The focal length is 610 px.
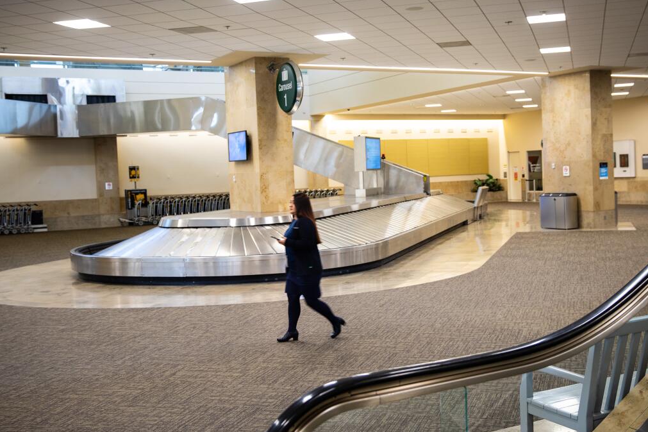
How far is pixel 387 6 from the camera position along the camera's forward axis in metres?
9.20

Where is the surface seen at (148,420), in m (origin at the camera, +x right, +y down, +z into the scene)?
(-1.19, 1.39, 4.21)

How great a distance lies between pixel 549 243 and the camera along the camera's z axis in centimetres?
1303

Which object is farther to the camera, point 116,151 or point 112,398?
point 116,151

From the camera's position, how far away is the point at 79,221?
22507 mm

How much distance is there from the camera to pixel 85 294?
30.0 ft

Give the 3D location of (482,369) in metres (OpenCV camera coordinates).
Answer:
(0.56, 0.54, 2.17)

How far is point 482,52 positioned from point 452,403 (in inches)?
482

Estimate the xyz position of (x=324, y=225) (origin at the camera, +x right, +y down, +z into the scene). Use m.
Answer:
(0.00, 0.17, 11.46)

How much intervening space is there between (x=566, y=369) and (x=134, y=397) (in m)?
3.21

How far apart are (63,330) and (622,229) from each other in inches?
521

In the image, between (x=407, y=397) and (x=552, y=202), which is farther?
(x=552, y=202)

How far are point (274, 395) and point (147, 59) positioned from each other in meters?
10.3

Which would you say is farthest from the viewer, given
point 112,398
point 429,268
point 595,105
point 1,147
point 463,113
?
point 463,113

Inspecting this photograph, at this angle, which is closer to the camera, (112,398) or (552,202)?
(112,398)

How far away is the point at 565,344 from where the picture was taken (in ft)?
7.61

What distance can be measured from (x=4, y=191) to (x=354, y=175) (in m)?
12.4

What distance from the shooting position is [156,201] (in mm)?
22554

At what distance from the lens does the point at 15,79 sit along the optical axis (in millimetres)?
21842

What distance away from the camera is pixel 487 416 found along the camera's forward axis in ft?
7.78

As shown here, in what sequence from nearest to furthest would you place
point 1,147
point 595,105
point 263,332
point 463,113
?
point 263,332 < point 595,105 < point 1,147 < point 463,113

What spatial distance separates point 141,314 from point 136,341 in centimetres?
132

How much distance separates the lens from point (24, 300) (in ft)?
28.9
